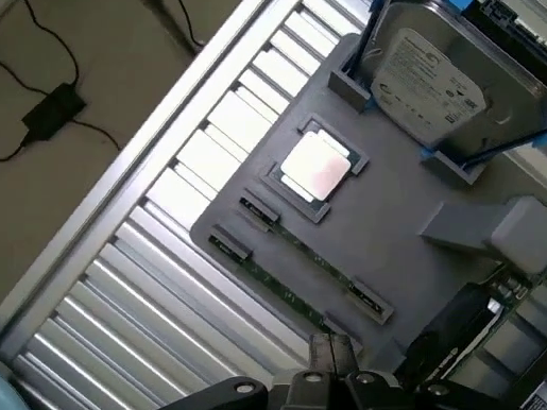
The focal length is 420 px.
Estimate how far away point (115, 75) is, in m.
1.19
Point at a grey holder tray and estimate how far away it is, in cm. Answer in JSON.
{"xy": [403, 197], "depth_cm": 32.7}
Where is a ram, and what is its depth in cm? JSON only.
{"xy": [278, 286], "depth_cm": 32.8}
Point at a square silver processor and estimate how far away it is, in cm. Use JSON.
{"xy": [315, 166], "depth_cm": 31.4}
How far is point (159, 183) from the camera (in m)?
0.34
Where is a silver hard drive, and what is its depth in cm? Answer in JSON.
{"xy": [440, 75], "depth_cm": 22.0}
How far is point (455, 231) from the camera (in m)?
0.26
